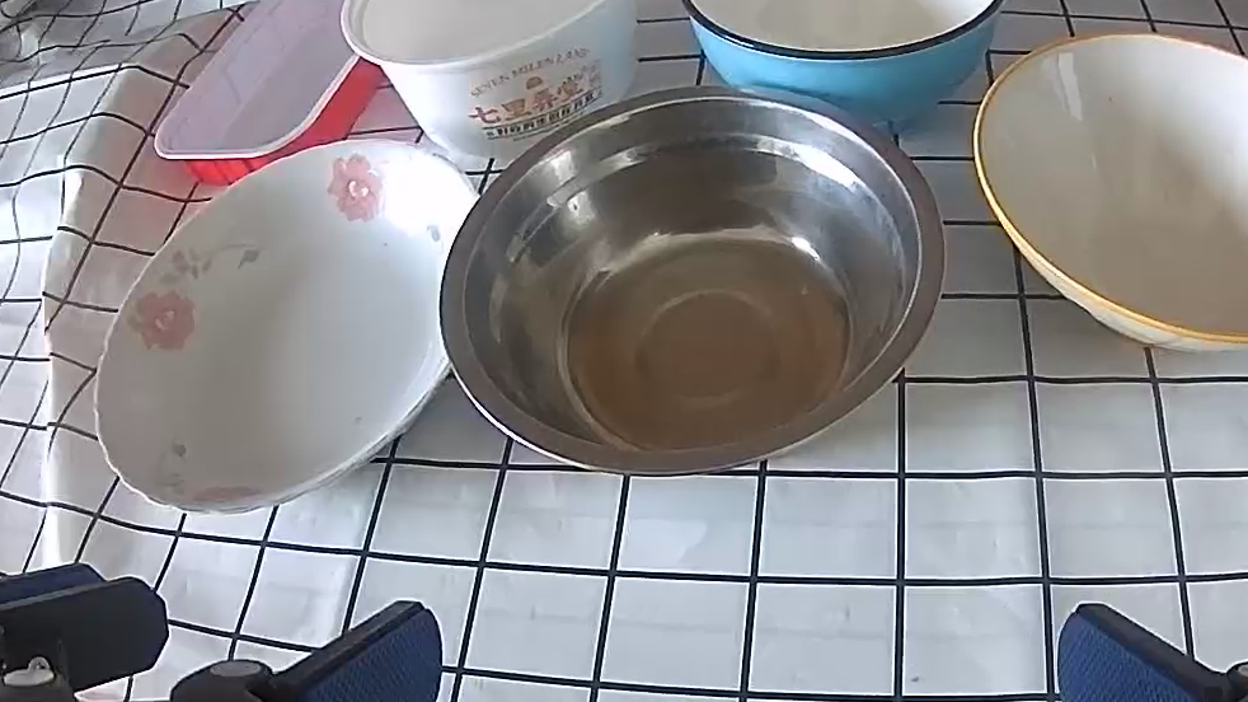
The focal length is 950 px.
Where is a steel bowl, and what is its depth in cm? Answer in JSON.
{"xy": [686, 281], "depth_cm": 37.5}
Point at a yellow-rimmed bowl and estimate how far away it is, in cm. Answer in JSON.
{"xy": [1181, 190], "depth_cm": 34.4}
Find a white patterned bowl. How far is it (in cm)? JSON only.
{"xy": [271, 350], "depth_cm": 37.7}
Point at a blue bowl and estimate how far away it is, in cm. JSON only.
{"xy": [863, 5], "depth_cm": 41.6}
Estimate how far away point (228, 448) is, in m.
0.347
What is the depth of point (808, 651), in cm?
28.8
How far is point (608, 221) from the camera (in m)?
0.371
